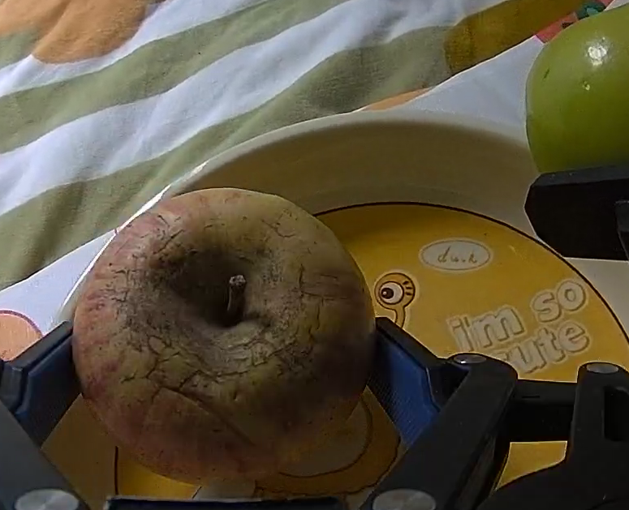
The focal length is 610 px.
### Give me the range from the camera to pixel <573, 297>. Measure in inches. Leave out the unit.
7.1

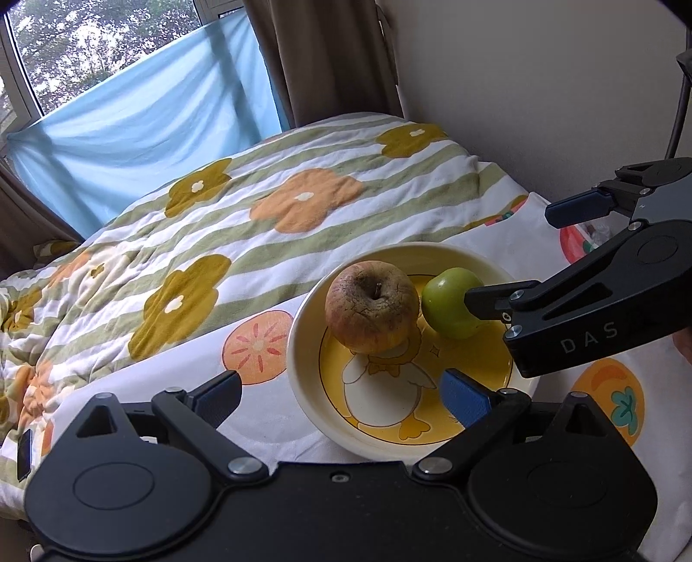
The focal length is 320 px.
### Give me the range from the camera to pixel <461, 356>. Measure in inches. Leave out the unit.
9.6

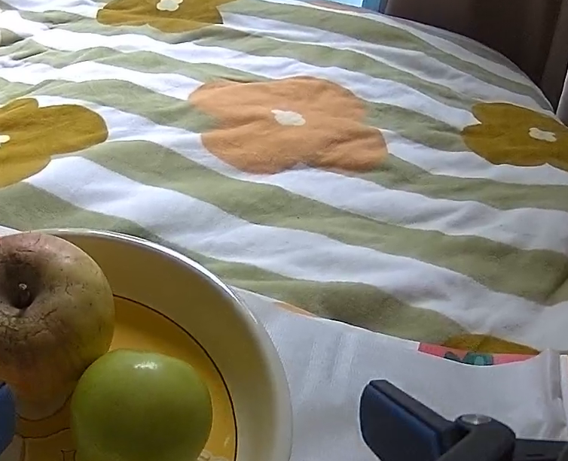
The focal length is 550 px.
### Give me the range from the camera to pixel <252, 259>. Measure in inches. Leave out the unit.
22.9

